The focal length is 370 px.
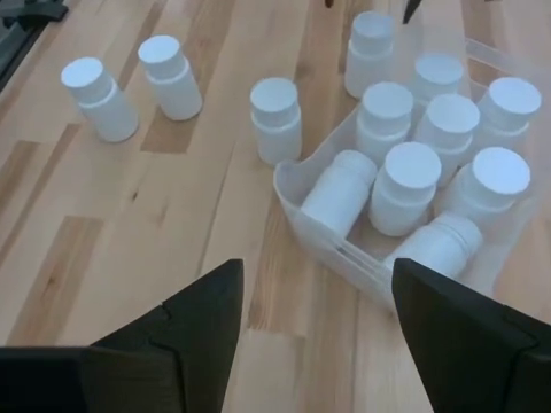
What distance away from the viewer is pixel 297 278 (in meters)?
0.28

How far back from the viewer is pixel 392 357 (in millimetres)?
251

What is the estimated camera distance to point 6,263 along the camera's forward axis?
311 mm

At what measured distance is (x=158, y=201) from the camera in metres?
0.33

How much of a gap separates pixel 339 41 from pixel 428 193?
245 millimetres

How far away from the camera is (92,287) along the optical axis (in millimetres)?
294

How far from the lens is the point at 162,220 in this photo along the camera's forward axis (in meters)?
0.32

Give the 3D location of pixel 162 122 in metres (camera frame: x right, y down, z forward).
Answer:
(-0.112, -0.083, 0.371)

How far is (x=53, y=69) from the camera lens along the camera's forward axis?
1.392ft

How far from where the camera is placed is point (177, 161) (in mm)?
346

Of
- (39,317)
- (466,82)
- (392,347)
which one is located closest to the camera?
(392,347)

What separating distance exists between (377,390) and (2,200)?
1.163ft

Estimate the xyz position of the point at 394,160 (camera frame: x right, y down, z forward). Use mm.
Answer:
(76, -30, 238)

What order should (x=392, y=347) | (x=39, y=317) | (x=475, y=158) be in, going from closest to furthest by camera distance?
(x=475, y=158), (x=392, y=347), (x=39, y=317)

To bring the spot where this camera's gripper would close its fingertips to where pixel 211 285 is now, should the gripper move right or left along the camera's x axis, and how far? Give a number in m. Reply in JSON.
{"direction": "left", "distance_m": 0.028}

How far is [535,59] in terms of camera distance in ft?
1.22

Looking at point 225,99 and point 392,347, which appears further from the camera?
point 225,99

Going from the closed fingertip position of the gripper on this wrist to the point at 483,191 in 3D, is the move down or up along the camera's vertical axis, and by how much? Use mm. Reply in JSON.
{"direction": "up", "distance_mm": 29}

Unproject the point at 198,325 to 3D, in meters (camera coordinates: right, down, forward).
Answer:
(-0.014, 0.022, 0.068)

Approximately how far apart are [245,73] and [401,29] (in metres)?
0.18

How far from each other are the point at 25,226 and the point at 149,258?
12.1 cm

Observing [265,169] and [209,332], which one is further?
[265,169]

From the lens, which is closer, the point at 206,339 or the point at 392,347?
the point at 206,339

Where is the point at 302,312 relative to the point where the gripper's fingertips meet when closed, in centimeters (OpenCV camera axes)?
(0.7, 5.8, 16.2)

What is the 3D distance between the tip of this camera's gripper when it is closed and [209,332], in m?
0.04

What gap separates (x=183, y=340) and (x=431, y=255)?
0.692 ft

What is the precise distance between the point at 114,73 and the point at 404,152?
331mm
